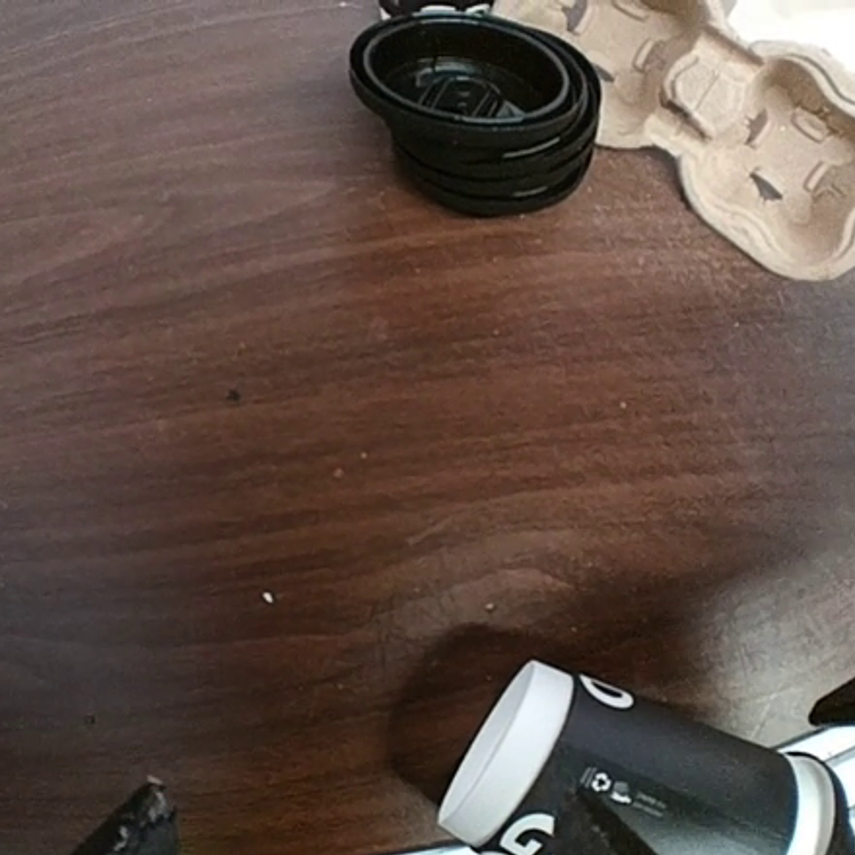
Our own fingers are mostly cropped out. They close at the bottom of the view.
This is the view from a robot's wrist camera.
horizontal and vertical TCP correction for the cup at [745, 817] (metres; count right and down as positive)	0.108, 0.059
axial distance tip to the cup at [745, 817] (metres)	0.033
